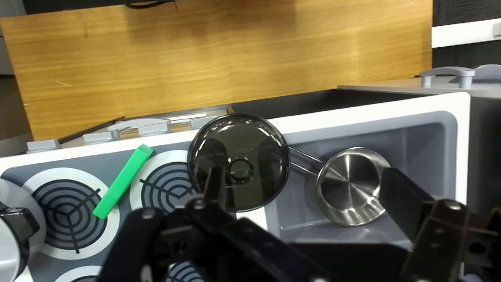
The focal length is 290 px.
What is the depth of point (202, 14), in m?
0.808
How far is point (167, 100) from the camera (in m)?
0.845
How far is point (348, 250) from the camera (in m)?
0.092
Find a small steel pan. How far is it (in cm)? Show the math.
Location: (352, 188)
Opposite edges: (339, 152), (339, 224)
Size in the image = 224 − 152 = 72 px
True size ≈ 11.0 cm
Distance = focal length × true size ÷ size in the image = 290 × 11.0 ÷ 72 = 44.3 cm
